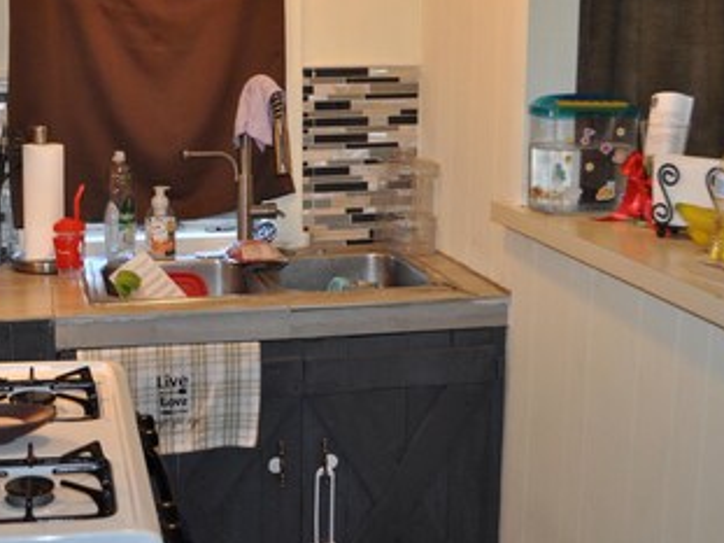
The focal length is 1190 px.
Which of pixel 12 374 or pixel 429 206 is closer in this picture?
pixel 12 374

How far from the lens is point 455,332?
285 centimetres

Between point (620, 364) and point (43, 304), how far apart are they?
1260 millimetres

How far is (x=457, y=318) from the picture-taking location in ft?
9.29

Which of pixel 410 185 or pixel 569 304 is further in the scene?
pixel 410 185

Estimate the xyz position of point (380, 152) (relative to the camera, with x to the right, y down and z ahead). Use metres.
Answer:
(0.05, -0.34, 3.41)

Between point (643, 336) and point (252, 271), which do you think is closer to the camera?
point (643, 336)

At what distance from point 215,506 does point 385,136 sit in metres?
1.20

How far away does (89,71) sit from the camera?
3.13 metres

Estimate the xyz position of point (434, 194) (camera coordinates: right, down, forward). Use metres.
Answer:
(0.20, -0.21, 3.32)

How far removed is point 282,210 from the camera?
3.37 meters

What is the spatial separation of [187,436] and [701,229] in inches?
46.4

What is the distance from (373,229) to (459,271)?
455 millimetres

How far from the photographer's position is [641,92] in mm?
3293

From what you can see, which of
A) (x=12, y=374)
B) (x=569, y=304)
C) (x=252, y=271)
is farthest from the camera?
(x=252, y=271)

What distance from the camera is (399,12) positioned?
3.37m

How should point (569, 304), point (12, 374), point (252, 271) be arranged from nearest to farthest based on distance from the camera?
1. point (12, 374)
2. point (569, 304)
3. point (252, 271)

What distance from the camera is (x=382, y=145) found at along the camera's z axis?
11.2 feet

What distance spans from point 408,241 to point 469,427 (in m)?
0.65

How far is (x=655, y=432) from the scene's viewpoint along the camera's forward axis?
2227 mm

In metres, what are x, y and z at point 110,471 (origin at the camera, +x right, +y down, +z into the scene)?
(-0.36, 0.29, 1.71)

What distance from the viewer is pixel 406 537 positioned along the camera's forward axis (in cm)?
291

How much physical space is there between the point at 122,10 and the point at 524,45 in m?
1.10
